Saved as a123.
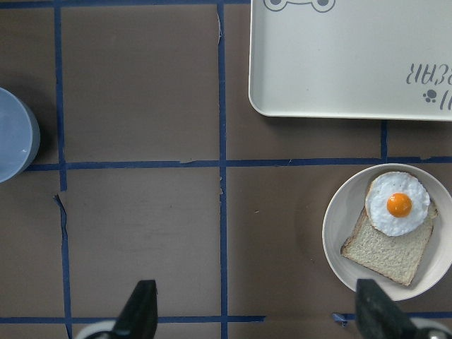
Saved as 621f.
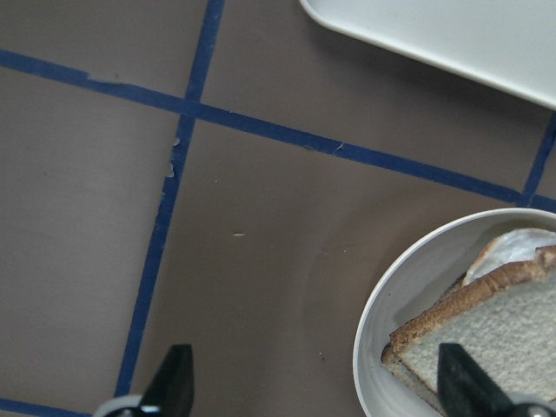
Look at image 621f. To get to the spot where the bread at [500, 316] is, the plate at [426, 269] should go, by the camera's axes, 4 centimeters to the right, 3 centimeters down and 2 centimeters back.
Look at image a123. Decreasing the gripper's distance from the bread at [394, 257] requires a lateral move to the right.
